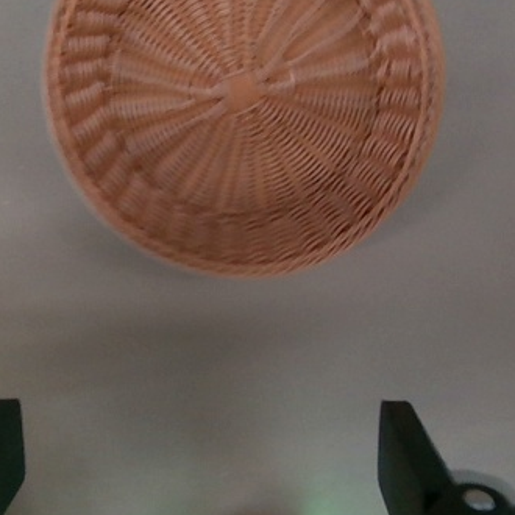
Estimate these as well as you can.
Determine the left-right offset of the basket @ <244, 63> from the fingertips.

right by 0.9 centimeters

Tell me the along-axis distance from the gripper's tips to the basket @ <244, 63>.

33.8 centimeters

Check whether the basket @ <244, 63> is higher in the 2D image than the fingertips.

yes

